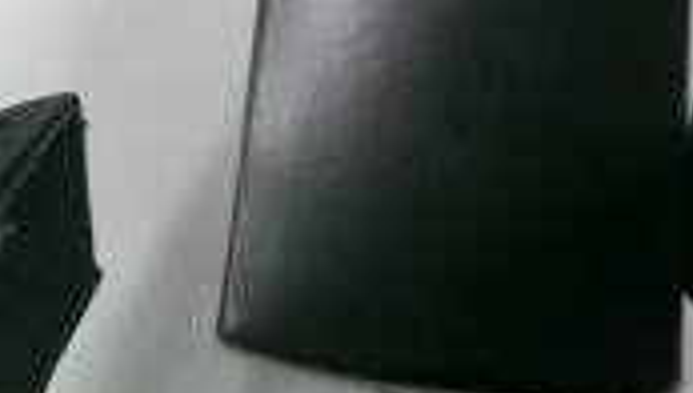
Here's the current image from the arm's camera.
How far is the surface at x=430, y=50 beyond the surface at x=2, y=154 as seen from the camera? 2.5 centimetres
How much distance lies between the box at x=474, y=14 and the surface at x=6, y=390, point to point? 6.7 centimetres
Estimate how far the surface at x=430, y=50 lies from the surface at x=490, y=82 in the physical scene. 0.8 centimetres
